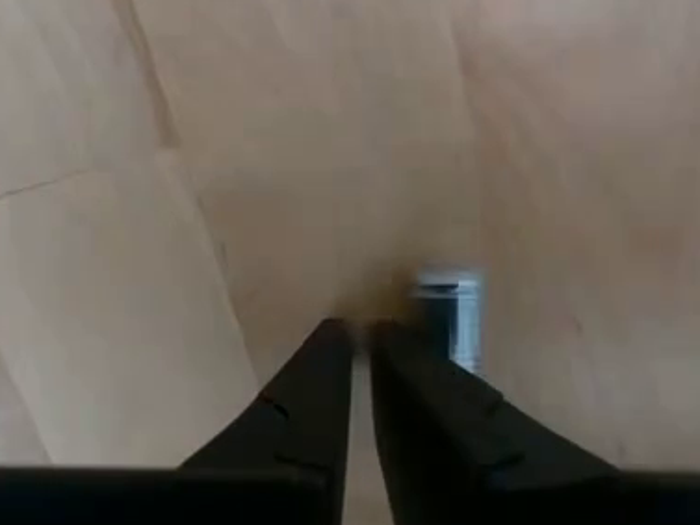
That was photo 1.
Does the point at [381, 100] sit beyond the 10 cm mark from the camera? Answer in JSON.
{"answer": false}

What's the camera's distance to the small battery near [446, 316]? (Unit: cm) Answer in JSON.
{"answer_cm": 9.3}

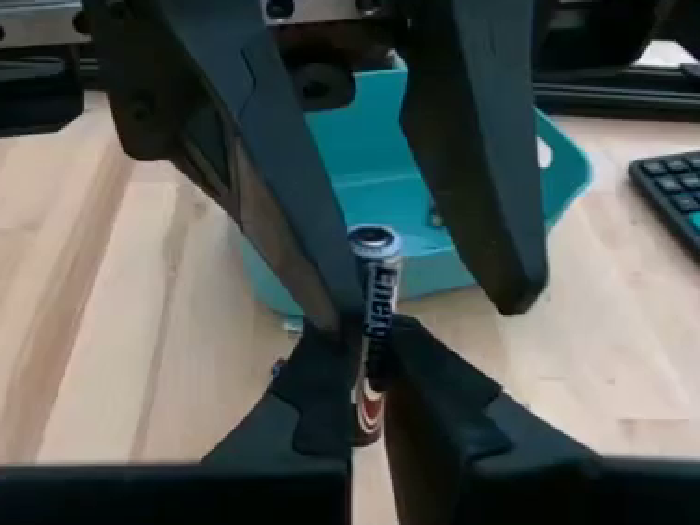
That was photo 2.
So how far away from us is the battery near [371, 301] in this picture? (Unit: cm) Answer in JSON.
{"answer_cm": 10.0}

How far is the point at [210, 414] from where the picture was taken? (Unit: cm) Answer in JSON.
{"answer_cm": 29.2}

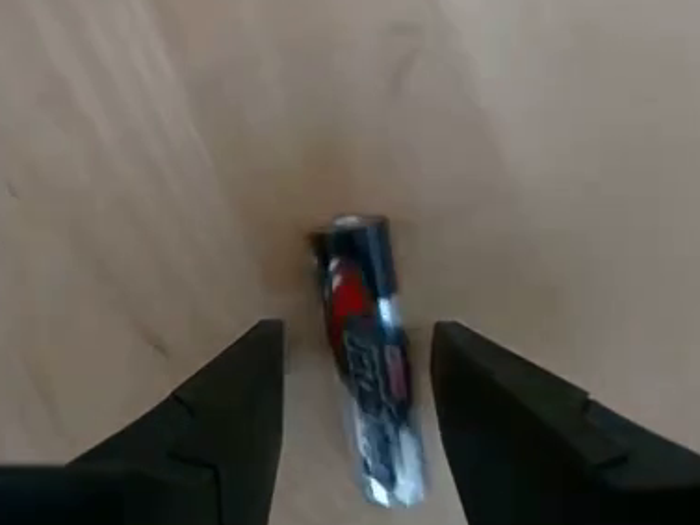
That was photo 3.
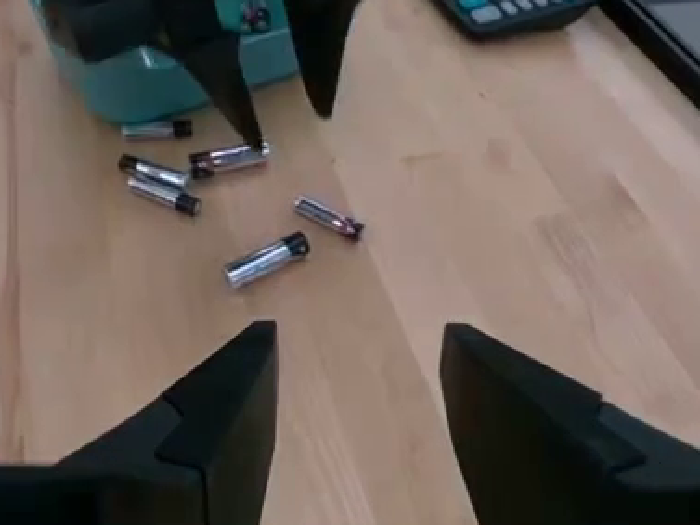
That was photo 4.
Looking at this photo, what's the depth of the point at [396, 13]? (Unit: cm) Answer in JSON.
{"answer_cm": 49.6}

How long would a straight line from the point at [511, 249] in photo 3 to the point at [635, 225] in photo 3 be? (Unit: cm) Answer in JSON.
{"answer_cm": 2.4}

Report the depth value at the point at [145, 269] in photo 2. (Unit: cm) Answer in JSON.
{"answer_cm": 35.7}

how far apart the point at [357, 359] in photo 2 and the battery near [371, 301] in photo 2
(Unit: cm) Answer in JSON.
{"answer_cm": 1.3}

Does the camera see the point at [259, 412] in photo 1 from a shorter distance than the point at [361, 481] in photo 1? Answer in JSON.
{"answer": true}

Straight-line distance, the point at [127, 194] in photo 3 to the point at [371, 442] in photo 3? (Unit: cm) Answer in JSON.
{"answer_cm": 6.5}

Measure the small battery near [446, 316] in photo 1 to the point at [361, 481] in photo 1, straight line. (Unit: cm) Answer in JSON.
{"answer_cm": 3.5}

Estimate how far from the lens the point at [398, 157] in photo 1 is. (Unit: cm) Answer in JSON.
{"answer_cm": 8.2}

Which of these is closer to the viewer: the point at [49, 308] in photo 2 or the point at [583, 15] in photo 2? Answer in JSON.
{"answer": "point at [583, 15] in photo 2"}

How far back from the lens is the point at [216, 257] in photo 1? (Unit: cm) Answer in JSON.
{"answer_cm": 8.7}

